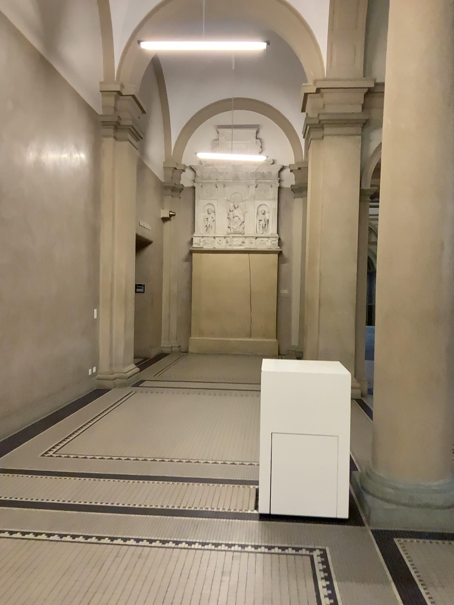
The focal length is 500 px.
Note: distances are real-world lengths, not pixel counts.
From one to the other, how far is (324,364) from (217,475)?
1387 millimetres

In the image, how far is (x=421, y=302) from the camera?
336 centimetres

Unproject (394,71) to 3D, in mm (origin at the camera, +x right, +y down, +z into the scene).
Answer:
(1149, -1583, 3465)

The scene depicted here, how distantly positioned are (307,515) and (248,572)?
0.77 metres

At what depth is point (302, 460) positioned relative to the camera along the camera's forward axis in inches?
134

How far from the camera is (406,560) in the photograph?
2867 mm

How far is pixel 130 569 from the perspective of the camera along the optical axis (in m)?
2.73

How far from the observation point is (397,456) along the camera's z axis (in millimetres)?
3473

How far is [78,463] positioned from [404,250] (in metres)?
3.16

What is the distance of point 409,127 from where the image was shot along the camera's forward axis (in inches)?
133

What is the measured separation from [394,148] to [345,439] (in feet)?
6.55

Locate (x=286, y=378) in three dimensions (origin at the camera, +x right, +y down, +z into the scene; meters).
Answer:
(0.39, 0.52, 3.41)

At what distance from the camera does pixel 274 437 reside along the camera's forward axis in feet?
11.2

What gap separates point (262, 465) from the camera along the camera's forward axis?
341cm

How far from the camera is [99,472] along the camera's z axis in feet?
13.5

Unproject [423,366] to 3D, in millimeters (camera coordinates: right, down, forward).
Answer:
(1304, 438, 3361)

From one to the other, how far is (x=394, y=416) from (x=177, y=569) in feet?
5.69
